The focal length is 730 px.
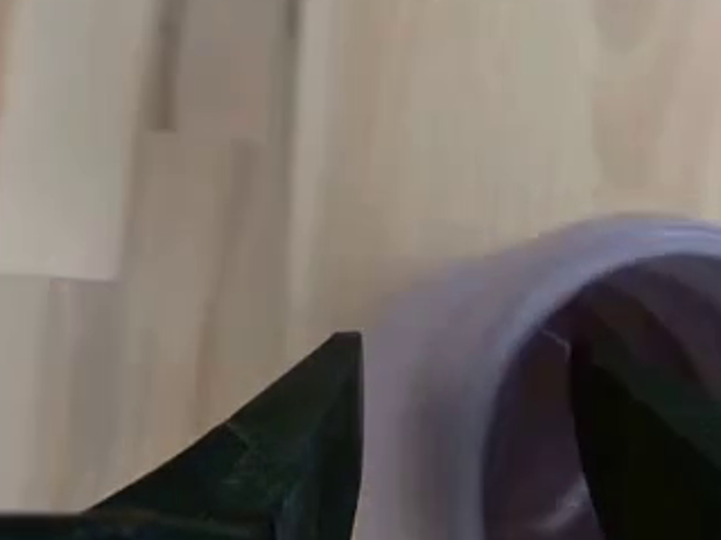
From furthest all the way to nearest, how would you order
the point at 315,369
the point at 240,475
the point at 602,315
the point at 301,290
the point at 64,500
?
the point at 64,500
the point at 301,290
the point at 602,315
the point at 315,369
the point at 240,475

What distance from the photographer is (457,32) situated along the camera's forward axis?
222mm

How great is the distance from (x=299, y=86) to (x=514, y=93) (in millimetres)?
66

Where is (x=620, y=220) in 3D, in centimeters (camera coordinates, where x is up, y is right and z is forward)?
(1.6, 8.2, 22.4)

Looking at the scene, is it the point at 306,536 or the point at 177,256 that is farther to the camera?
the point at 177,256

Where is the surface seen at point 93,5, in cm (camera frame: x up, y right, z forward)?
(9.0, -9.0, 25.0)

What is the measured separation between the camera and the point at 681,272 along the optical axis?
0.128 m

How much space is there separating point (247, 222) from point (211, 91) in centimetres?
4.7

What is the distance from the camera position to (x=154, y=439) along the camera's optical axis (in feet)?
0.794

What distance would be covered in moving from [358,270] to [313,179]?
0.029m

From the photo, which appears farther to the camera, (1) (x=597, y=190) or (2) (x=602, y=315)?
(1) (x=597, y=190)

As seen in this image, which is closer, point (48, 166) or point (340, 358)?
point (340, 358)

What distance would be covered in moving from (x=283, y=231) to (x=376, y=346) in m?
0.065

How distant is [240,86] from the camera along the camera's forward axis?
0.255m

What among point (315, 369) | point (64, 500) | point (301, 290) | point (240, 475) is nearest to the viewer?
point (240, 475)

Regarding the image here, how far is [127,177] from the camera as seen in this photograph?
24.7 cm

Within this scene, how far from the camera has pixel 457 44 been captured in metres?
0.221

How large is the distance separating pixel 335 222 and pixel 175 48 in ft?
0.309

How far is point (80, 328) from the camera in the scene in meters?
0.241

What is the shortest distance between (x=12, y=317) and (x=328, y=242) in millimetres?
107

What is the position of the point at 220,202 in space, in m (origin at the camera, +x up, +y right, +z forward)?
(0.023, -0.047, 0.251)

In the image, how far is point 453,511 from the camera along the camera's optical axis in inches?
3.80

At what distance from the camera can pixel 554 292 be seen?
10.9cm
